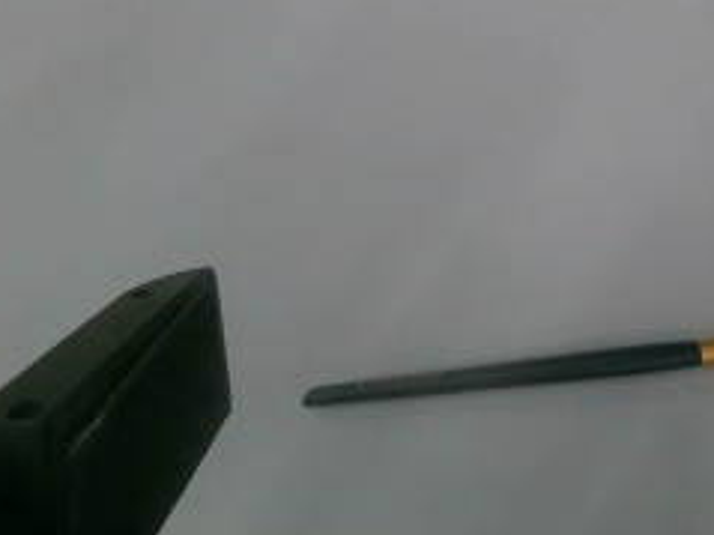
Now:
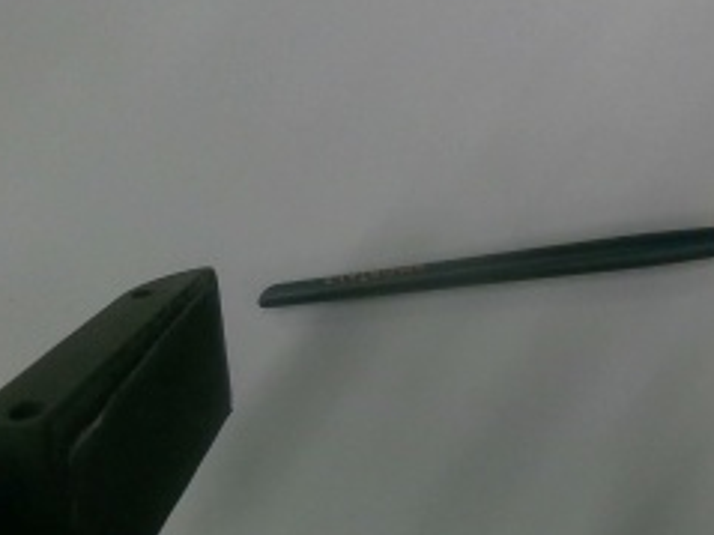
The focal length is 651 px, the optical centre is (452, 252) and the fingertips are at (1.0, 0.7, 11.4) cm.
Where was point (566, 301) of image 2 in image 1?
[566, 405]
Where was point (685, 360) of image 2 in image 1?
[672, 458]
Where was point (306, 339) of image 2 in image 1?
[340, 435]
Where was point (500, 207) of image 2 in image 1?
[507, 323]
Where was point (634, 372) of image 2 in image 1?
[627, 468]
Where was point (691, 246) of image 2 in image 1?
[673, 357]
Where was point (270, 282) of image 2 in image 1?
[311, 384]
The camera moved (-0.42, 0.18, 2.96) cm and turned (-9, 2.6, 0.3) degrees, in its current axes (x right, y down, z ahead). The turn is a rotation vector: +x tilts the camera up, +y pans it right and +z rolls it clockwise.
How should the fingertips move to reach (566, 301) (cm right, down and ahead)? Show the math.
Match in image 1: (566, 405)
Lens distortion: small
Corrected for the turn = (566, 405) rotated by (9, -2.6, -0.3) degrees = (534, 299)
Shift in x = 534 − 566 = -32 px
Pixels from centre = 534 − 452 = 82 px
Depth = (focal length × move right − pixels from centre × move ahead) / shift = (651 × (-0.42) − 82 × 2.96) / (-32) = (-273.42 − 242.72) / (-32) = -516.14 / (-32) = 16.1 cm
Right of the camera = (x − centre x) × depth / focal length = (566 − 452) × 16.1 / 651 = 2.8 cm
Down from the camera = (y − centre y) × depth / focal length = (301 − 252) × 16.1 / 651 = 1.2 cm
From the fingertips = (right, down, depth) − fingertips = (2.8, 1.2, 16.1) − (1.0, 0.7, 11.4) = (1.8, 0.5, 4.7) cm
Between the fingers? no
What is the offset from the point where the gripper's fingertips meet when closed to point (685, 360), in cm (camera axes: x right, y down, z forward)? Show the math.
Match in image 1: (672, 458)
Lens distortion: small
Corrected for the turn = (672, 458) rotated by (9, -2.6, -0.3) degrees = (633, 347)
Shift in x = 633 − 685 = -52 px
Pixels from centre = 633 − 452 = 181 px
Depth = (focal length × move right − pixels from centre × move ahead) / shift = (651 × (-0.42) − 181 × 2.96) / (-52) = (-273.42 − 535.76) / (-52) = -809.18 / (-52) = 15.6 cm
Right of the camera = (x − centre x) × depth / focal length = (685 − 452) × 15.6 / 651 = 5.6 cm
Down from the camera = (y − centre y) × depth / focal length = (360 − 252) × 15.6 / 651 = 2.6 cm
From the fingertips = (right, down, depth) − fingertips = (5.6, 2.6, 15.6) − (1.0, 0.7, 11.4) = (4.6, 1.9, 4.2) cm
Between the fingers? no
